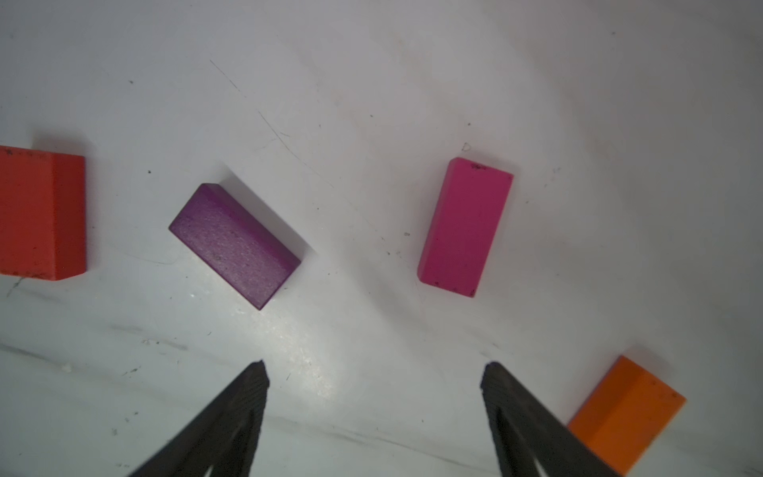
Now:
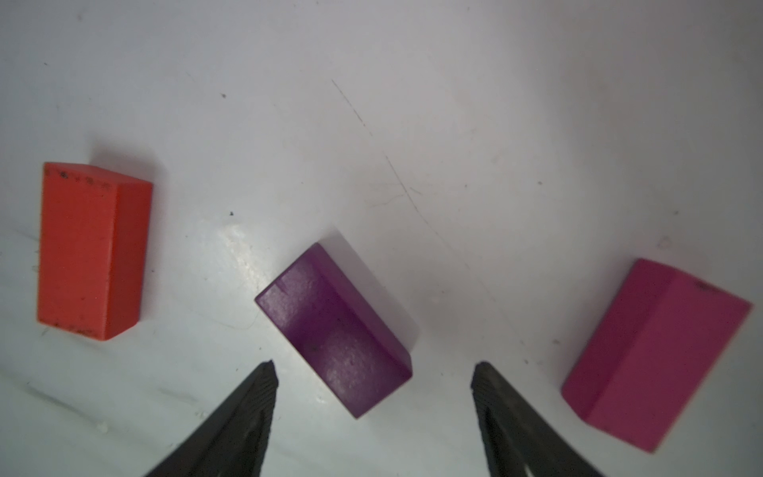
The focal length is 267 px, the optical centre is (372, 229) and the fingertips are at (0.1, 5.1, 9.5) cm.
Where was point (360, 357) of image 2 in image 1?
[253, 259]
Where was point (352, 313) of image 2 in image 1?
[242, 227]
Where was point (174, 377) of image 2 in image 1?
[121, 313]
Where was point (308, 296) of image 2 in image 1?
[208, 219]
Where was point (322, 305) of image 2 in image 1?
[219, 224]
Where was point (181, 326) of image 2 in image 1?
[121, 269]
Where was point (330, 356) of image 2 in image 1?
[231, 262]
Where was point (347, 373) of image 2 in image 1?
[245, 273]
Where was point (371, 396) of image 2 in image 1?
[266, 288]
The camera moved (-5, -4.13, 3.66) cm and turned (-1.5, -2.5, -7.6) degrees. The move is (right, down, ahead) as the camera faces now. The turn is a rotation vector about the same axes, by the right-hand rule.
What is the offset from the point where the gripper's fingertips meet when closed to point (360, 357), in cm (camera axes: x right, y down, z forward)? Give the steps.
Match in image 1: (253, 259)
Lens distortion: small
Without the rotation = (253, 259) rotated by (1.5, 2.5, 7.6) degrees = (264, 237)
Disparity in y = 237 - 357 = -120 px
Pixels from centre = 237 - 229 = 8 px
Depth = (focal length * move down - pixels from centre * move ahead) / disparity = (267 * (-4.13) - 8 * 3.66) / (-120) = (-1102.71 - 29.28) / (-120) = -1131.99 / (-120) = 9.4 cm
Right of the camera: about -0.4 cm
Down from the camera: about 4.2 cm
From the fingertips = (right, down, depth) - fingertips = (-0.4, 4.2, 9.4) - (0.1, 5.1, 9.5) = (-0.5, -0.9, -0.1) cm
Would closing now pinch that exact spot? yes
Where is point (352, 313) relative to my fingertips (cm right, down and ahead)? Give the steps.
Match in image 1: (242, 227)
Lens distortion: small
Without the rotation = (242, 227) rotated by (1.5, 2.5, 7.6) degrees = (258, 204)
Disparity in y = 204 - 313 = -109 px
Pixels from centre = 204 - 229 = -25 px
Depth = (focal length * move down - pixels from centre * move ahead) / disparity = (267 * (-4.13) - (-25) * 3.66) / (-109) = (-1102.71 - (-91.5)) / (-109) = -1011.21 / (-109) = 9.3 cm
Right of the camera: about -0.7 cm
Down from the camera: about 2.7 cm
From the fingertips = (right, down, depth) - fingertips = (-0.7, 2.7, 9.3) - (0.1, 5.1, 9.5) = (-0.8, -2.4, -0.2) cm
Would closing now pinch that exact spot? no
